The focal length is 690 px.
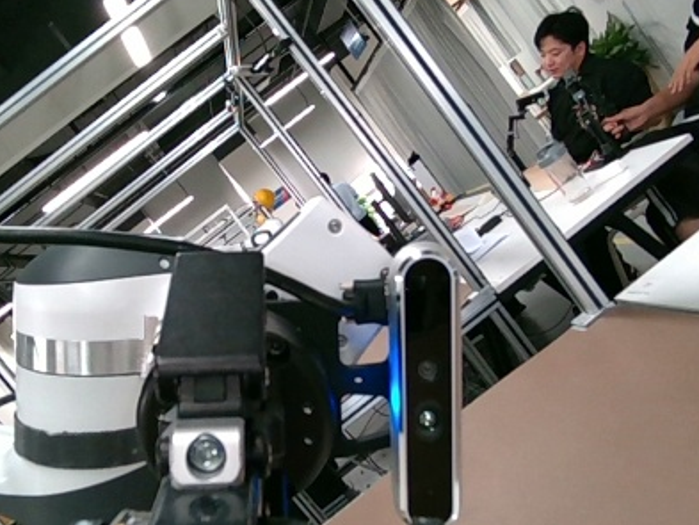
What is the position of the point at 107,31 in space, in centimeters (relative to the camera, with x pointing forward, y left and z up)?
(200.7, 71.0, 67.7)

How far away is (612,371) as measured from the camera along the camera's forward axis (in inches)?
42.26

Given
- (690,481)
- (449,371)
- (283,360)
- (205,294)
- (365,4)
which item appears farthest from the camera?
(365,4)

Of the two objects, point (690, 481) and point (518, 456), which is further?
point (518, 456)

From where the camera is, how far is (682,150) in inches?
87.44

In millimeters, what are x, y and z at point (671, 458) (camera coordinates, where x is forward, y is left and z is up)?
(788, -364, -222)

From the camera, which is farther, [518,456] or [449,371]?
[518,456]

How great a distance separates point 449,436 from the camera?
0.19 metres

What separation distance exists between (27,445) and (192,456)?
245 mm

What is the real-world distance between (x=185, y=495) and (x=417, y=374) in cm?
8.4

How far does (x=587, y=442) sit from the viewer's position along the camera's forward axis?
0.93 meters

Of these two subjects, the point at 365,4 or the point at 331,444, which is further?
the point at 365,4

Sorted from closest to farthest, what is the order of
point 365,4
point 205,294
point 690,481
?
point 205,294, point 690,481, point 365,4

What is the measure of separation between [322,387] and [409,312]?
4.4 centimetres

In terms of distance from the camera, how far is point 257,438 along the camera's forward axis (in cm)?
13.5

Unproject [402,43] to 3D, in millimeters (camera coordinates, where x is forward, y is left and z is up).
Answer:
(1231, -91, 381)

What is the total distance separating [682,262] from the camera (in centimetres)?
126.4

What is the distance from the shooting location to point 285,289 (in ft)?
0.73

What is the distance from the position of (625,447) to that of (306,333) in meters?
0.77

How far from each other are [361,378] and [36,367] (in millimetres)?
174

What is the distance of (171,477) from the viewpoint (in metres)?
0.13

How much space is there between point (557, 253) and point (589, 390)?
302mm

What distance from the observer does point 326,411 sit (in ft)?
0.72
